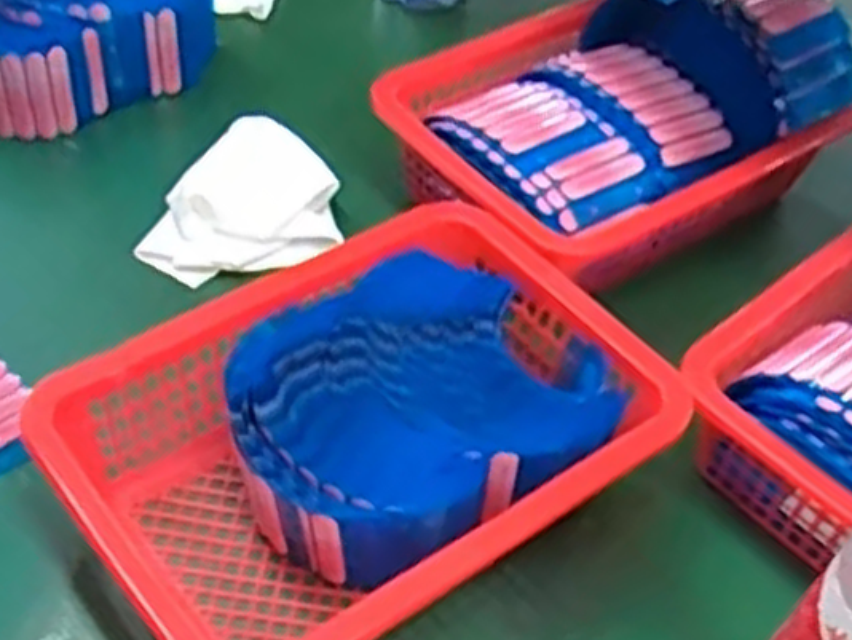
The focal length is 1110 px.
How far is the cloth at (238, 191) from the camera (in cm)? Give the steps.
Opposite edges: (311, 147), (178, 282)
Actual span ≈ 9.5 cm
Span in pixels = √((311 − 178)² + (282 − 147)²) = 190 px
Distance from the camera = focal length × actual span ÷ span in pixels = 1110 × 9.5 ÷ 190 = 55.5 cm
